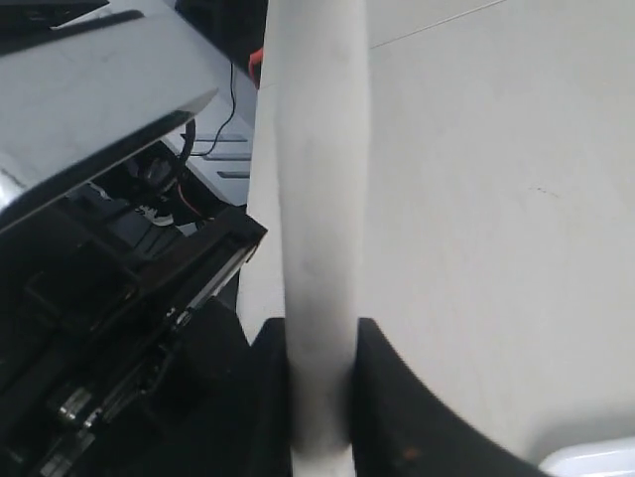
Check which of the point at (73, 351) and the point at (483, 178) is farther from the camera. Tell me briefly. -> Farther: the point at (483, 178)
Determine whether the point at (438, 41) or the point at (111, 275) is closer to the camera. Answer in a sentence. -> The closer one is the point at (111, 275).
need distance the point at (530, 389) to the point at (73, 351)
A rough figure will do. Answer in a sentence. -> It's about 29 centimeters.
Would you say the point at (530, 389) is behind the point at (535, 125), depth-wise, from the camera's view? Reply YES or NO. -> NO.
